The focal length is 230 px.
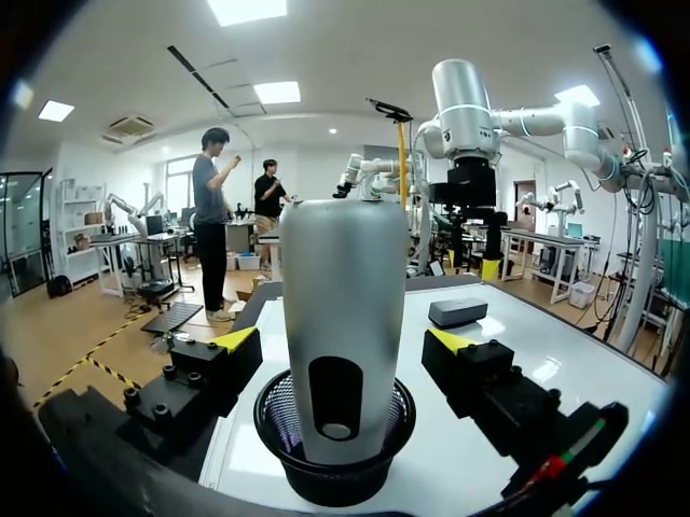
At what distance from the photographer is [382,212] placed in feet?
0.260

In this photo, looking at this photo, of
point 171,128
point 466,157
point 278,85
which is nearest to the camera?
point 466,157

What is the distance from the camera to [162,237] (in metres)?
1.815

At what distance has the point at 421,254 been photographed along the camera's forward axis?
2.301 metres

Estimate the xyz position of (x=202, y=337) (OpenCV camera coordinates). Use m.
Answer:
(-1.166, 0.707, 1.503)

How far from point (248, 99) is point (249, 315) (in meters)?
3.416

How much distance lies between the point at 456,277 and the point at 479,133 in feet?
1.575

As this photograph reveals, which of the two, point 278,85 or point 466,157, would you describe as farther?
point 278,85

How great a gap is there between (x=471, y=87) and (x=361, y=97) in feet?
10.662

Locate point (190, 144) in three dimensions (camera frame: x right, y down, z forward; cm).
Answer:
(-332.4, -229.7, 367.8)

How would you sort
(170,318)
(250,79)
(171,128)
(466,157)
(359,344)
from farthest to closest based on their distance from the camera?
(171,128), (250,79), (170,318), (466,157), (359,344)

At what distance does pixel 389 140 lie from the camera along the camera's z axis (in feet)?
15.348

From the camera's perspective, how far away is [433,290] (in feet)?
1.780

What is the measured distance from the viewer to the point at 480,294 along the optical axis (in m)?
0.496

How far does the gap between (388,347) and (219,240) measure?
6.292 ft

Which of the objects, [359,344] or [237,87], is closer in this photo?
[359,344]

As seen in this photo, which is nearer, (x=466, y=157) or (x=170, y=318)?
(x=466, y=157)

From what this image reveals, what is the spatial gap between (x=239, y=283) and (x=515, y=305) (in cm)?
300.3

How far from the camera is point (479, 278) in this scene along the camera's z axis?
2.049ft

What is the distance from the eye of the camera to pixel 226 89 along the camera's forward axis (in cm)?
214.6

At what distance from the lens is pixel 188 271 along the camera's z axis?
127.47 inches

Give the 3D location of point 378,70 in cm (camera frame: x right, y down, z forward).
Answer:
(40.5, -214.9, 205.3)

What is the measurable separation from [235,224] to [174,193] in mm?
2696
